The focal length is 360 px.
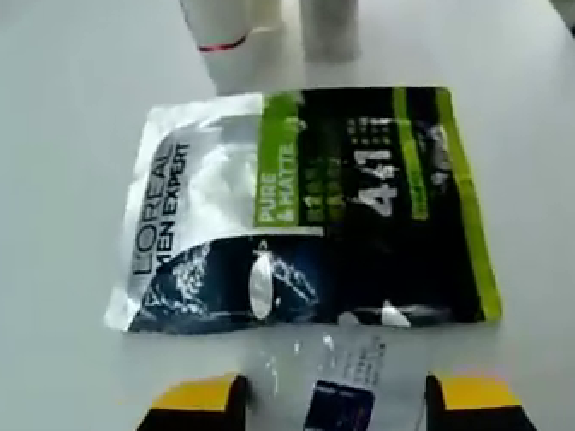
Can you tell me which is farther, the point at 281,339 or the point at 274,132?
the point at 274,132

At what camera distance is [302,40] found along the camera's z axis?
17.9 centimetres

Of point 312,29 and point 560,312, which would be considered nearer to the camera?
point 560,312

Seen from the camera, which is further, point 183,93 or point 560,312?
point 183,93

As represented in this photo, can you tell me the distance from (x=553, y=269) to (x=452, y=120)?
3.41 inches

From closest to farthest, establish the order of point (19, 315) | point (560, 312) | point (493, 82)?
point (560, 312) < point (19, 315) < point (493, 82)

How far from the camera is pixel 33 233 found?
16.4 centimetres

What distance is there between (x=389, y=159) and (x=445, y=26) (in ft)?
0.40

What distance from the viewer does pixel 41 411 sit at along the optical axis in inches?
4.86

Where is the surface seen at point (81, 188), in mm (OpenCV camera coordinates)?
(-111, -15, 171)

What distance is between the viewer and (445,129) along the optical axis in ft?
0.53

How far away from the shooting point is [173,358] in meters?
0.13

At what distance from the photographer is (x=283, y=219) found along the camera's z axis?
0.476 feet

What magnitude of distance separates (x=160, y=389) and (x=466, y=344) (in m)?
0.12

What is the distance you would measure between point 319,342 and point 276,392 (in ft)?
0.08

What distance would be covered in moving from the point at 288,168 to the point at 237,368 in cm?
8.5

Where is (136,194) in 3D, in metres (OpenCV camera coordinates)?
(-0.073, -0.010, 0.163)

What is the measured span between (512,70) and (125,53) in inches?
9.95

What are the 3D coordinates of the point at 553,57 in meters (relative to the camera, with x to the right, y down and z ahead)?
(0.178, -0.111, 0.181)

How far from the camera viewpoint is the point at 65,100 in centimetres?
20.6

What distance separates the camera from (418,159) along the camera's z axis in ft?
0.50

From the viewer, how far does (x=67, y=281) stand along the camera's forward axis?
14.9 centimetres

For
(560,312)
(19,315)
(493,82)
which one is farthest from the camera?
(493,82)
